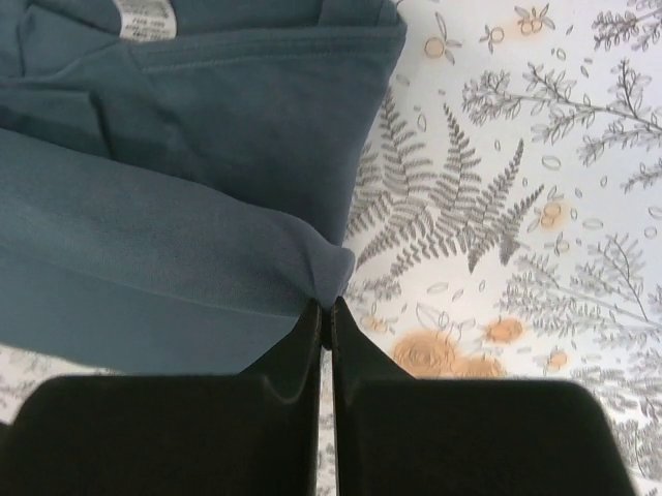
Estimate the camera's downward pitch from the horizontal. Roughly 62°.
